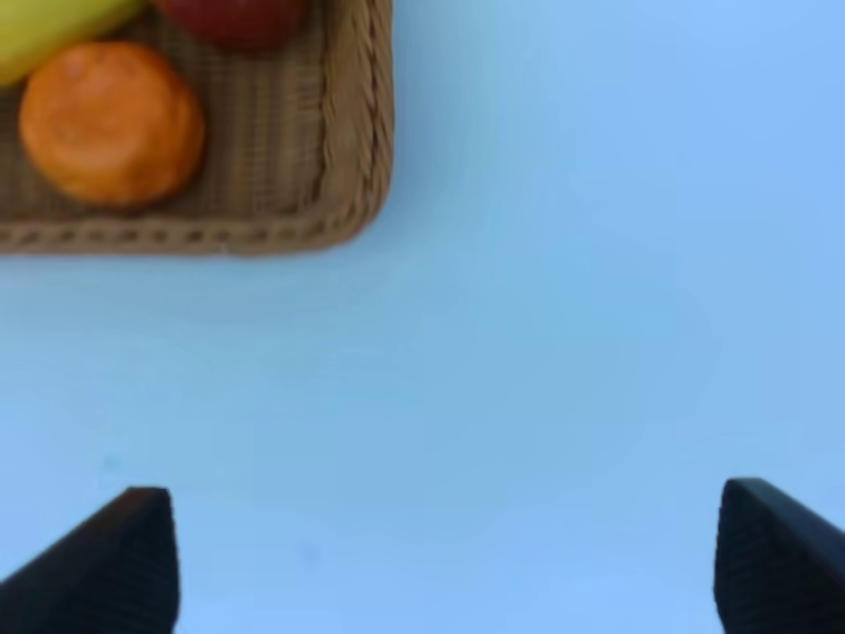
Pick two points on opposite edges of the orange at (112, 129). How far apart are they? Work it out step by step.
True size ≈ 7.3 cm
Edge pixels: (112, 42), (112, 206)
Size in the image = 206 - 42 = 164 px
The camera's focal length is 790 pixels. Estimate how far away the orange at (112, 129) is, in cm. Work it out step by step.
Distance from the camera = focal length × true size / size in the image = 790 × 7.3 / 164 = 35.2 cm
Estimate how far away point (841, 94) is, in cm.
42.8
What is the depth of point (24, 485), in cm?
38.9
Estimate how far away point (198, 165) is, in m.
0.396
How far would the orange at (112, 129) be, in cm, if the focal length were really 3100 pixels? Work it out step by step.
Distance from the camera = focal length × true size / size in the image = 3100 × 7.3 / 164 = 138.0 cm
